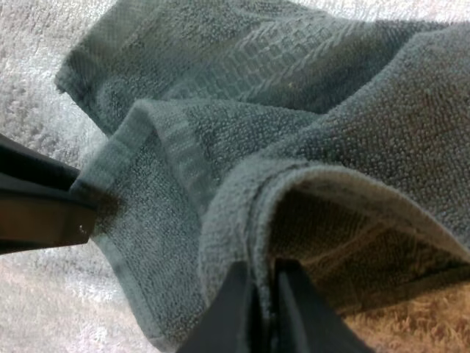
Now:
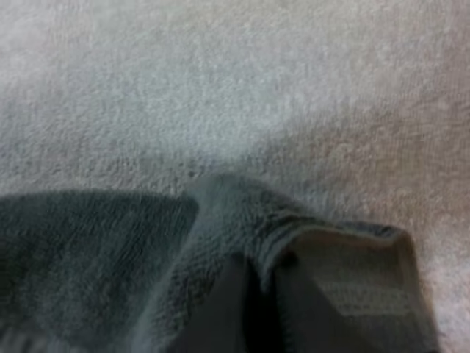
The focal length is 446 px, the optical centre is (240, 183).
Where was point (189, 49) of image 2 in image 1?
out of view
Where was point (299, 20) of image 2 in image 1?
out of view
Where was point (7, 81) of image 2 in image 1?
out of view
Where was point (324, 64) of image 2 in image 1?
out of view
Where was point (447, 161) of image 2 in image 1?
out of view
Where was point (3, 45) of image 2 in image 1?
out of view
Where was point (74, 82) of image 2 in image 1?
out of view
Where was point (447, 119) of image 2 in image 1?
out of view
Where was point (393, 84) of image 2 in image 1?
out of view
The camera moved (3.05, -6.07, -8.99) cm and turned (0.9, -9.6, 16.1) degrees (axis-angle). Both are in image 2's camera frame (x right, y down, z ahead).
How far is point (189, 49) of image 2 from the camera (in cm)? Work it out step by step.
Same point in image 1: out of view, so can't triangulate
Estimated depth ~ 34.4 cm
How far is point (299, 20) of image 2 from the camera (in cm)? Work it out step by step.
Same point in image 1: out of view, so can't triangulate
Estimated depth ~ 31.4 cm
